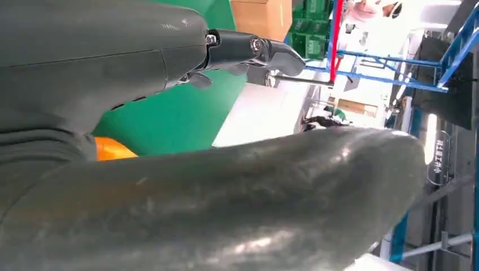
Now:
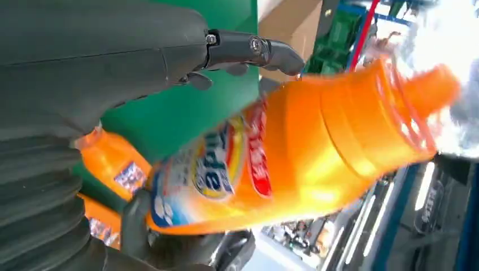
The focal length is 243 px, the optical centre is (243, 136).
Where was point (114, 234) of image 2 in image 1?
hidden
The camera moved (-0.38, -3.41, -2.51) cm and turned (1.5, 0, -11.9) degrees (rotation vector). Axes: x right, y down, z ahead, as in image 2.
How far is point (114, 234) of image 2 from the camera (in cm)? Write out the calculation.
Match in image 1: hidden, so can't triangulate
Estimated depth ≈ 50.7 cm
